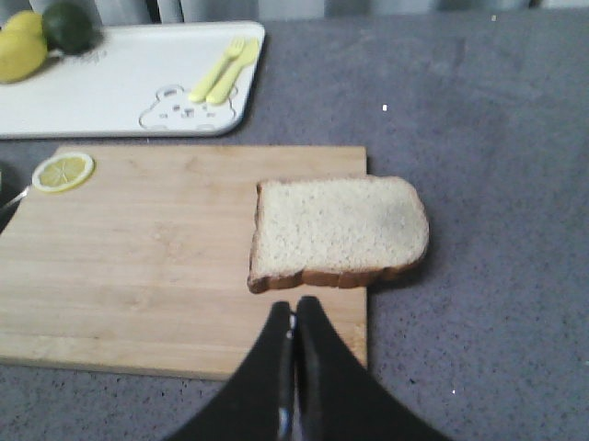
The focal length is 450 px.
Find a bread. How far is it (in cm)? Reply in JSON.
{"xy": [332, 231], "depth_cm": 35.2}
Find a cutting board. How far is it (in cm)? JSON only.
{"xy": [123, 271], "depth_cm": 36.5}
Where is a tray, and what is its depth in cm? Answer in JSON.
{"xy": [125, 87], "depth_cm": 58.3}
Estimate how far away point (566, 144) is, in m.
0.445
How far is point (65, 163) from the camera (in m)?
0.460
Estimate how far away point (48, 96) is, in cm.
58.0
